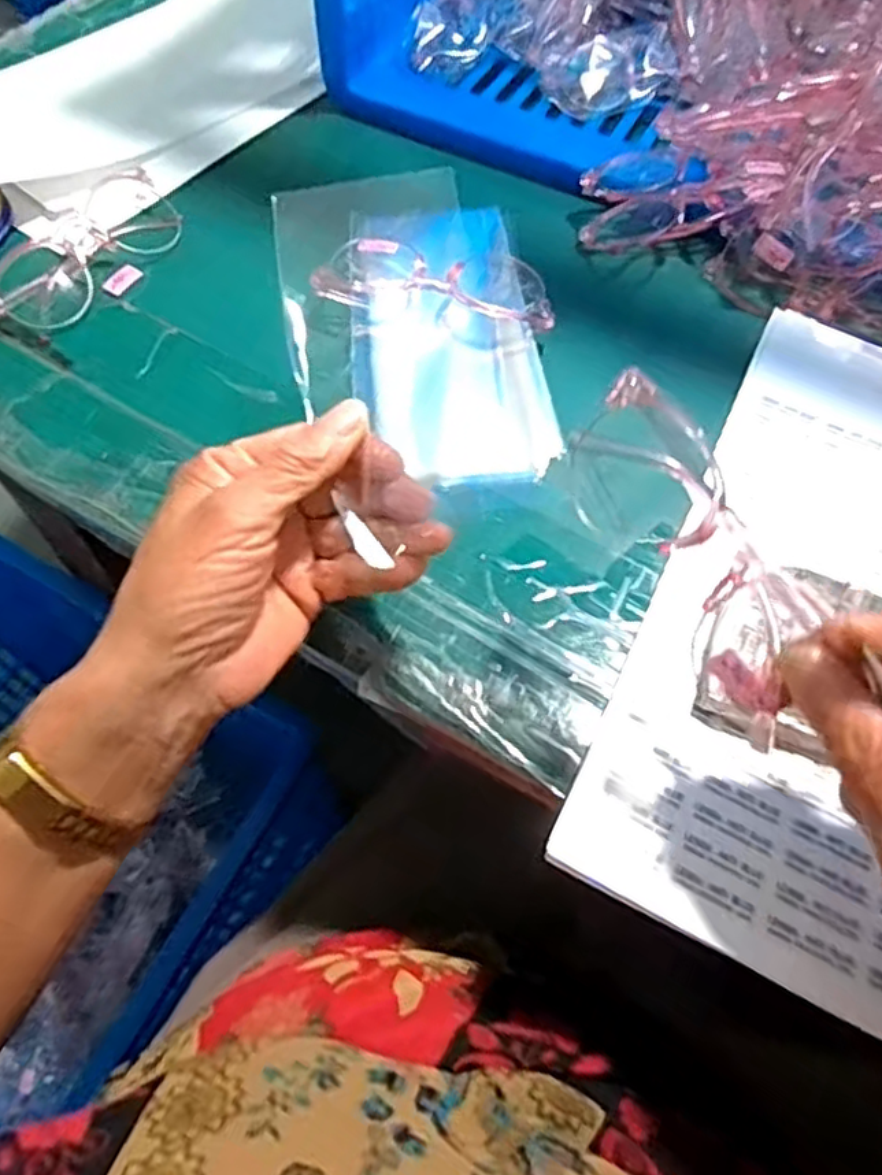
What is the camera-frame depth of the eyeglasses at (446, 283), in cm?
43.8
